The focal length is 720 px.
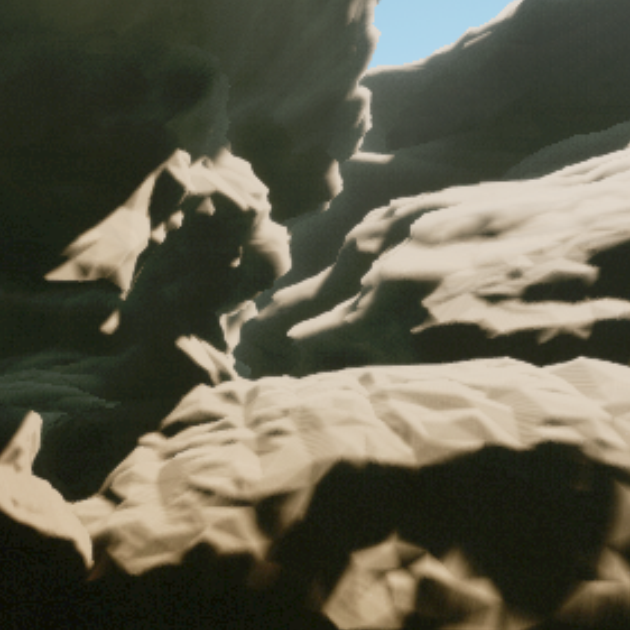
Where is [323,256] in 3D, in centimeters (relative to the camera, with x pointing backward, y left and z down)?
(-4809, -25, -380)

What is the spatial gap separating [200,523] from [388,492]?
11.7ft

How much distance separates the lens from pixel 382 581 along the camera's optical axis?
12513 mm

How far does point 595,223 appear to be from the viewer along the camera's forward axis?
75.8ft

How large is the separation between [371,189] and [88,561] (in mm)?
35908

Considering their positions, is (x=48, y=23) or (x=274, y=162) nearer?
(x=48, y=23)

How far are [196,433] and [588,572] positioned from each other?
7.71 metres

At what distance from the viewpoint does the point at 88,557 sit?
1231cm

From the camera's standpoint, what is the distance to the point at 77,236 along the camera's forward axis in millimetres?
13598

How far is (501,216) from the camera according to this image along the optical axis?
2547cm

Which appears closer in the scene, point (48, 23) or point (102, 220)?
point (102, 220)

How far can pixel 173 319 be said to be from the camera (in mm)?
18311

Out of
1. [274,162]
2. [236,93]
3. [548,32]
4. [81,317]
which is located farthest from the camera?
[548,32]

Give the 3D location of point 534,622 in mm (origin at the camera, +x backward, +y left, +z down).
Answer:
(-12286, -3329, 4869)

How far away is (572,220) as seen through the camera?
23778 millimetres

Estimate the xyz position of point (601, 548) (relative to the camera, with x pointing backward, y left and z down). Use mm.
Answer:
(-13152, -4601, 3890)

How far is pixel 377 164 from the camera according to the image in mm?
45266

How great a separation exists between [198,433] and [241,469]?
2.39 m

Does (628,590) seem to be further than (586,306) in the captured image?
No

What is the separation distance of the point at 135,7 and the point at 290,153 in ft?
48.4

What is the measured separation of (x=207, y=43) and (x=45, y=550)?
56.3ft

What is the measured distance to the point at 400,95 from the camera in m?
56.0

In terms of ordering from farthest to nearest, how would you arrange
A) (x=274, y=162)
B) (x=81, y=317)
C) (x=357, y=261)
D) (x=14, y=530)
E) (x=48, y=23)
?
(x=357, y=261)
(x=274, y=162)
(x=48, y=23)
(x=81, y=317)
(x=14, y=530)
